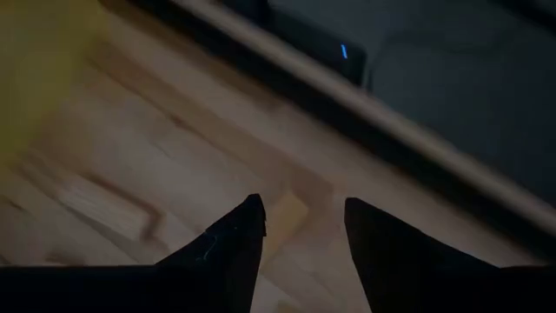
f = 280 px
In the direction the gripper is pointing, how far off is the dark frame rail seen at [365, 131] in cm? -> 13.6 centimetres
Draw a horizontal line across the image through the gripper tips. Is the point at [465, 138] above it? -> yes
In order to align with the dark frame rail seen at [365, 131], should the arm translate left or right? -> right
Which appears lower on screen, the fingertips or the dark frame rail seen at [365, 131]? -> the fingertips
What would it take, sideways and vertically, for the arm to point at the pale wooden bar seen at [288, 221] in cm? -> 0.4 centimetres to the left, 7.2 centimetres down
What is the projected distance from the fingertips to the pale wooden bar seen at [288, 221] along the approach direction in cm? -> 10.0 centimetres
